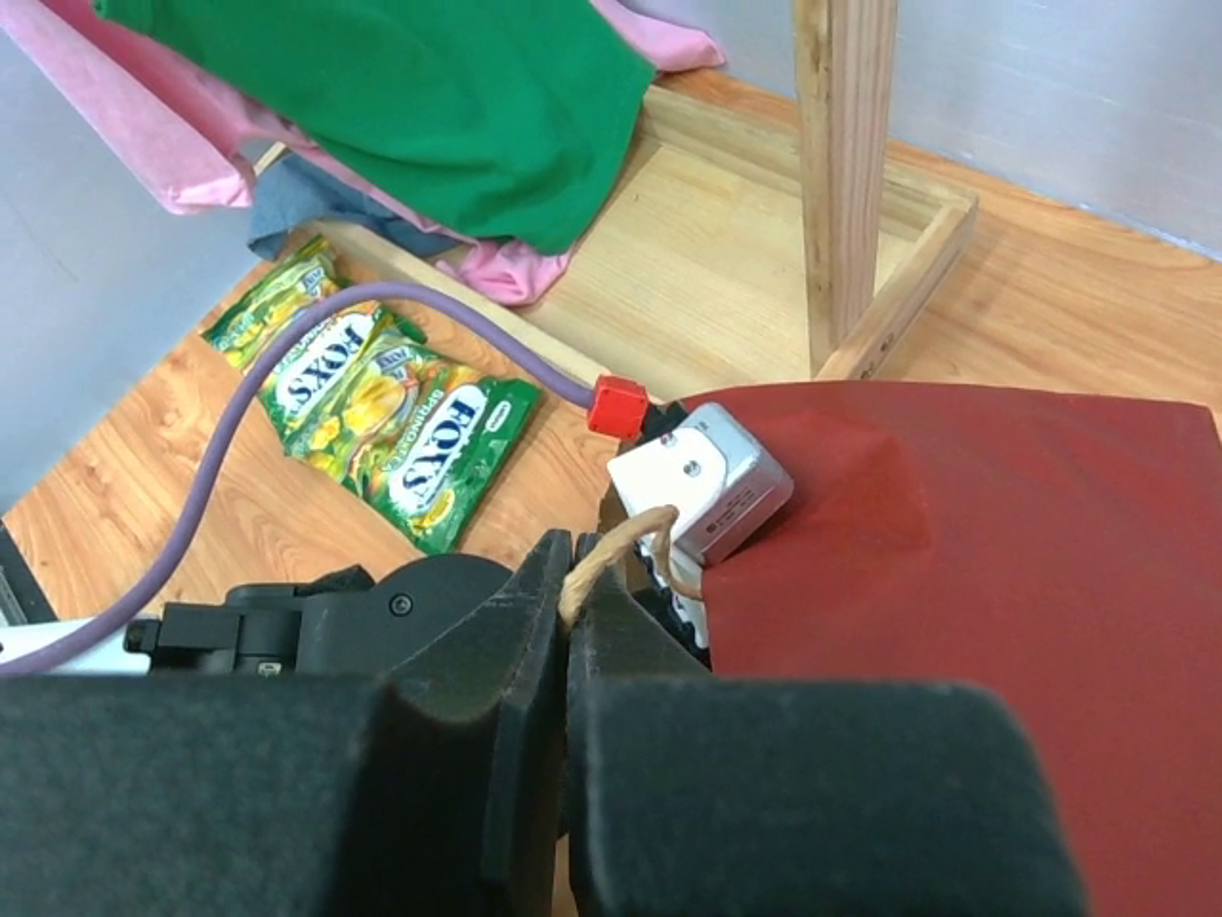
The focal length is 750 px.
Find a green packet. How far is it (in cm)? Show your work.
Pixel: (417, 428)
Endpoints: (365, 501), (464, 365)
Size in the image = sqrt((464 - 365)**2 + (501 - 365)**2) = 168 px
Physical size ~ 12.2 cm
Depth = focal length * physical size / size in the image = 750 * 12.2 / 168 = 54.5 cm
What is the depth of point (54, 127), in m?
0.580
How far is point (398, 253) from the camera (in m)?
0.580
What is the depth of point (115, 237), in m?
0.651
